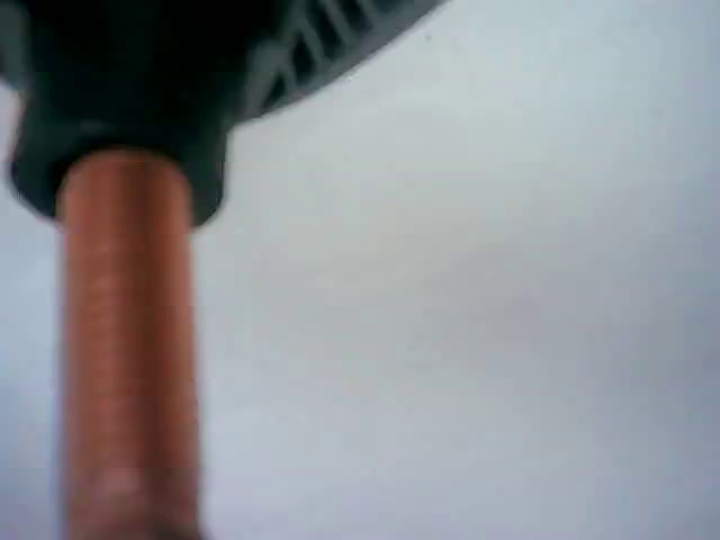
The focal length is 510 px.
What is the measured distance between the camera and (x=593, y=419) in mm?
216

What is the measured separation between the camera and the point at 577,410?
21.7cm

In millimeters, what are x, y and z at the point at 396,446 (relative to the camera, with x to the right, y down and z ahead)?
(19, 79, 221)

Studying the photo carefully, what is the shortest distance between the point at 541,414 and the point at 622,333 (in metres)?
0.048

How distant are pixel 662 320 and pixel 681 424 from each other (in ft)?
0.144

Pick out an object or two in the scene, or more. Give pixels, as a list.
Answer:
- dark sleeve [122, 96]

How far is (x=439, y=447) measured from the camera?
21.9 centimetres

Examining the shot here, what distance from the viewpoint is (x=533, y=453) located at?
0.213m

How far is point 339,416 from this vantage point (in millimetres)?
224

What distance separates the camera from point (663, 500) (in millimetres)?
196

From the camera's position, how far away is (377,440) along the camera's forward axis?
22.2 centimetres

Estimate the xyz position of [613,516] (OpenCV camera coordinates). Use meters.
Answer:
(0.099, 0.097, 0.194)

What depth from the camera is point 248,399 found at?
227mm

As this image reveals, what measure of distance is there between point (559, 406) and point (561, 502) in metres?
0.037
